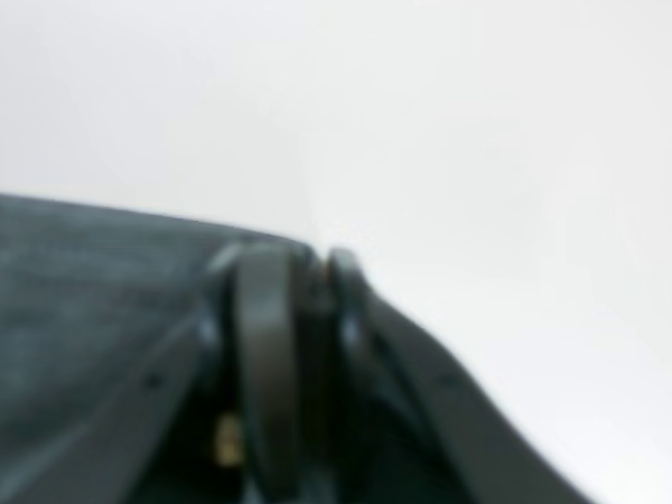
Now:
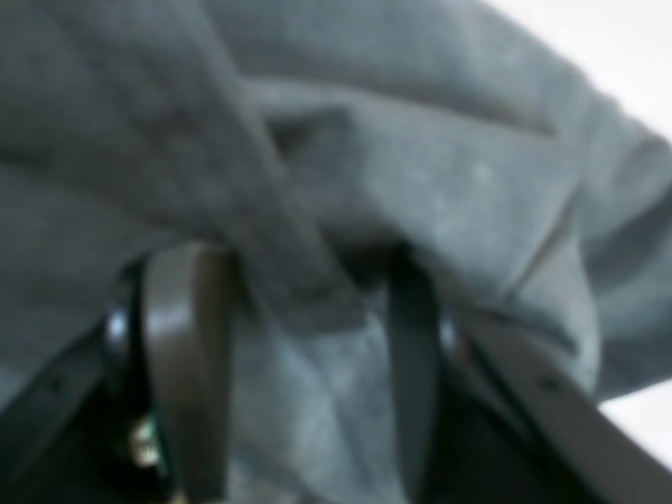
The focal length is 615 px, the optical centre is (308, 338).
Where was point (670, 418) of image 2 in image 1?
out of view
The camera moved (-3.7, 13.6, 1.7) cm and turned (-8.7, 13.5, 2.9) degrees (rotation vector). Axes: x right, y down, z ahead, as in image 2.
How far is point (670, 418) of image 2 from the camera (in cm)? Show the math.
Match in image 1: out of view, so can't triangulate
Depth by eye ≈ 19.2 cm
